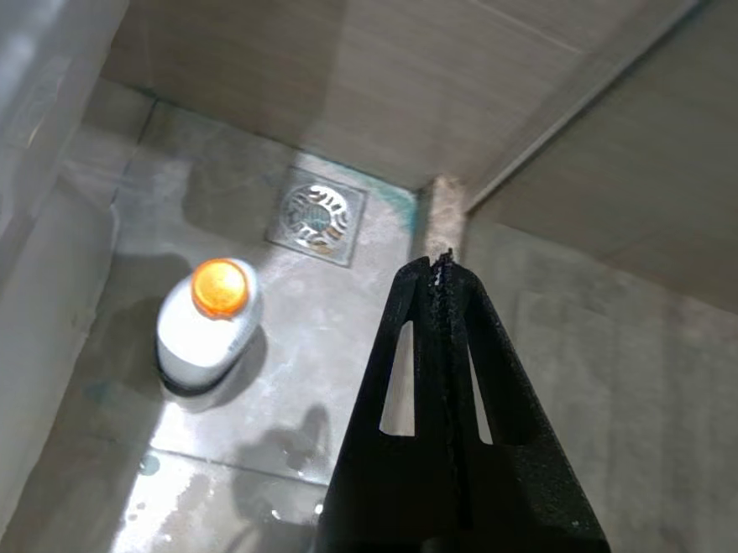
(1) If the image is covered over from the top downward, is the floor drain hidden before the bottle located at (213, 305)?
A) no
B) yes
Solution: B
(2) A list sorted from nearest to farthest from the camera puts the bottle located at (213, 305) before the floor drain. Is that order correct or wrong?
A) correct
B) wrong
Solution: A
